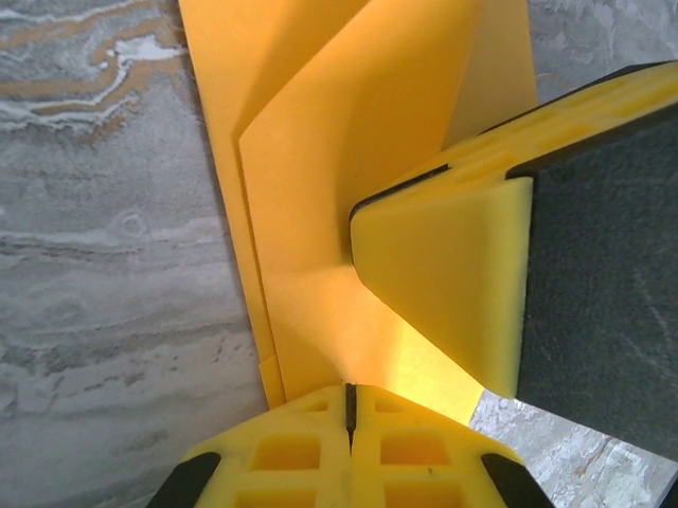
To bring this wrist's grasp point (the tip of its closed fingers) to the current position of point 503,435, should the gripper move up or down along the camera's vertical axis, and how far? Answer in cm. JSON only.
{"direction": "down", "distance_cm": 2.5}

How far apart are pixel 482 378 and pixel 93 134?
0.232 ft

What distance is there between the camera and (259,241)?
0.256 feet

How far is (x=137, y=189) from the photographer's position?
6.6 centimetres

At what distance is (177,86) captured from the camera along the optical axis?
0.067m

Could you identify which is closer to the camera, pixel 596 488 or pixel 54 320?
pixel 54 320

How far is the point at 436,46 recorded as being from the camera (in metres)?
0.098

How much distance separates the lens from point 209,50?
69mm

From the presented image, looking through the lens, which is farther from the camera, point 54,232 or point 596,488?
point 596,488

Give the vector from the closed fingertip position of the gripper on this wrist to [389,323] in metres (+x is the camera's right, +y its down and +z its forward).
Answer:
(0.009, -0.019, 0.006)

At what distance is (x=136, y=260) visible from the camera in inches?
2.66

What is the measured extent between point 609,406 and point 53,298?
8.4 cm

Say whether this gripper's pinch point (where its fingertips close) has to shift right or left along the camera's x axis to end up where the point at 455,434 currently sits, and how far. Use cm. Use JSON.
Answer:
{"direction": "right", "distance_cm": 1.7}

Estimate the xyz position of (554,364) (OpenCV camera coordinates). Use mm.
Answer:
(31, 16, 60)

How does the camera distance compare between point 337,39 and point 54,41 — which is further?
point 337,39

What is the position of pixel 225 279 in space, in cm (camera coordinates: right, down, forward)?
(-2.2, 0.5, 7.7)

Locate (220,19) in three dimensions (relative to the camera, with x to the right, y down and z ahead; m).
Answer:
(-0.021, -0.039, 0.069)

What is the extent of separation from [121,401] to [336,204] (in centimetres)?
5.3

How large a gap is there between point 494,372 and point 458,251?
0.065 feet

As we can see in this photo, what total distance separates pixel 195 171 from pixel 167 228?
1.1 cm

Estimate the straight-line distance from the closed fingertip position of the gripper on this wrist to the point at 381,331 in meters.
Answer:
0.019

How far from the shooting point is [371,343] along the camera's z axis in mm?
96

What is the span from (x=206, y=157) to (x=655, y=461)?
27.8 centimetres

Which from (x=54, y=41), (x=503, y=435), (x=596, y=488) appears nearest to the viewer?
(x=54, y=41)

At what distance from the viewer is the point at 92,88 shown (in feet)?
0.200

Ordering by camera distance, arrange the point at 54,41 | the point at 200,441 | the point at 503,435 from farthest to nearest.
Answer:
the point at 503,435 → the point at 200,441 → the point at 54,41

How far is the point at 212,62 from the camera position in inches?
2.72
